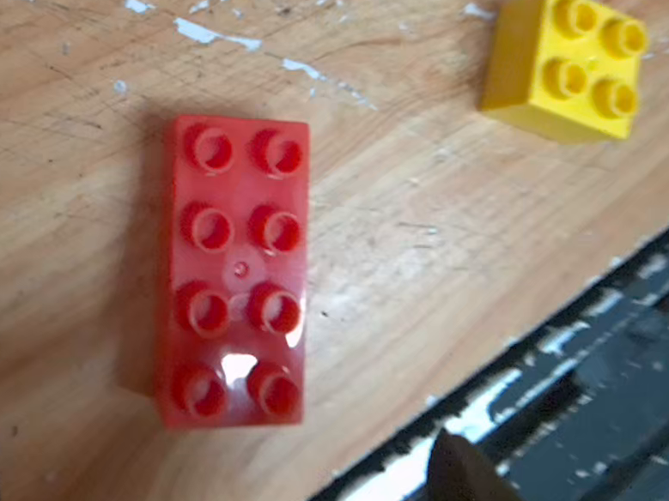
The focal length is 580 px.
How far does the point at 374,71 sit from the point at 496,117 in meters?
0.038

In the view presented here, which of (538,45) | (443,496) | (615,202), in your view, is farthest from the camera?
(615,202)

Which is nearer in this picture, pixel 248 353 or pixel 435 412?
pixel 248 353

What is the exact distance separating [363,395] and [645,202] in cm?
10.5

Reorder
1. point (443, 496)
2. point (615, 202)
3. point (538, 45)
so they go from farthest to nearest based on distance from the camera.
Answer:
point (615, 202)
point (538, 45)
point (443, 496)

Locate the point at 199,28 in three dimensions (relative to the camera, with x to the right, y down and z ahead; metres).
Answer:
(-0.033, -0.052, 0.136)

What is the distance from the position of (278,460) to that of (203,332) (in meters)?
0.048

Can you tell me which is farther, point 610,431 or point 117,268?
point 610,431

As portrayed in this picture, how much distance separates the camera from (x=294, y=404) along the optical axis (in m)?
0.131

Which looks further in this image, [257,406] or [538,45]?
[538,45]

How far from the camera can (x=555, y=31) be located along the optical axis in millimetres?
161

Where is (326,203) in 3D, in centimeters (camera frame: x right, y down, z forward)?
(-0.3, -1.2, 15.6)

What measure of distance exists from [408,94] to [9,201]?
0.353ft

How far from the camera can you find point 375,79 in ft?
0.524

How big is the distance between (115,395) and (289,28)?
96 mm

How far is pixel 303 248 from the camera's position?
0.433ft

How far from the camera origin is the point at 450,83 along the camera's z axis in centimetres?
17.0

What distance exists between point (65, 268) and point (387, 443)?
9.5 centimetres

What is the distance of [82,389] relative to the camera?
131 mm

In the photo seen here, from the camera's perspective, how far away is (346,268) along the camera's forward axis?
0.523ft

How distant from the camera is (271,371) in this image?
0.128 m

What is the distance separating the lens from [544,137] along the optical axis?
0.185m

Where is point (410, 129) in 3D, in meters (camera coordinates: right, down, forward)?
(0.020, -0.032, 0.165)
